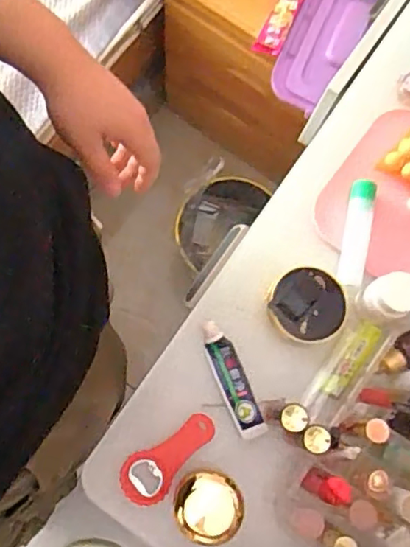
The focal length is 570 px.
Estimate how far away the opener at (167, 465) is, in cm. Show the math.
Opposite edges: (201, 412), (129, 500)
True size ≈ 10.5 cm
Size in pixels = √((201 − 129)² + (500 − 412)²) = 114 px
Depth = focal length × true size / size in pixels = 570 × 10.5 / 114 = 52.5 cm
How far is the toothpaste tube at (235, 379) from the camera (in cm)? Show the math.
Opposite edges: (208, 321), (254, 437)
True size ≈ 11.9 cm
Size in pixels = √((254 − 208)² + (437 − 321)²) = 125 px
Depth = focal length × true size / size in pixels = 570 × 11.9 / 125 = 54.3 cm
